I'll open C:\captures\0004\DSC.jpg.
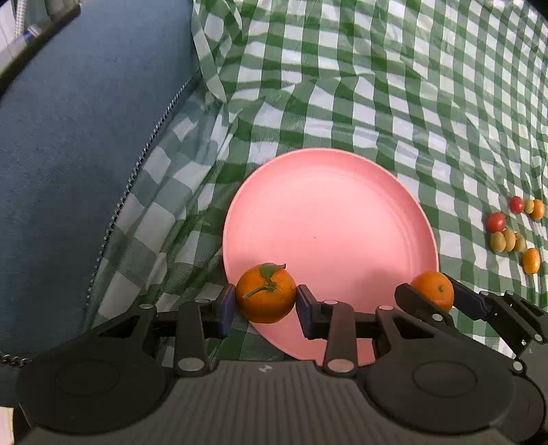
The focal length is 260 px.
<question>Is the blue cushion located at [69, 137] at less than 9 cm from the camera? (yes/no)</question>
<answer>no</answer>
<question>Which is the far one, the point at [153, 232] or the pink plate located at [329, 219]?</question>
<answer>the pink plate located at [329, 219]</answer>
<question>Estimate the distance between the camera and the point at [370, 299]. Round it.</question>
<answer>20 cm</answer>
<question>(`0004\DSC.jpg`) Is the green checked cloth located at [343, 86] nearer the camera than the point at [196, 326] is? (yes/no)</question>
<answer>no</answer>
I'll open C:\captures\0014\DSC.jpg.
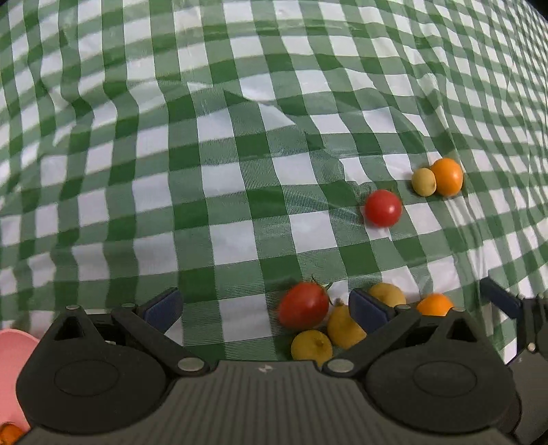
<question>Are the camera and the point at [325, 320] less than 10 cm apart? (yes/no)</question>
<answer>no</answer>
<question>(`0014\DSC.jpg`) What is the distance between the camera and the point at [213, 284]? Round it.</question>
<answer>17 cm</answer>
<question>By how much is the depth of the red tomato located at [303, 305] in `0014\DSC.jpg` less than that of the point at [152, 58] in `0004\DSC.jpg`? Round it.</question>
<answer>2 cm</answer>
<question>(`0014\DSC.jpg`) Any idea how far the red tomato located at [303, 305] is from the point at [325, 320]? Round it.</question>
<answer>3 cm</answer>
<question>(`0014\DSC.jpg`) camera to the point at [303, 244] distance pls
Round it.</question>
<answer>19 cm</answer>
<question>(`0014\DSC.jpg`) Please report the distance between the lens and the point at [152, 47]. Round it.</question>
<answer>21 cm</answer>
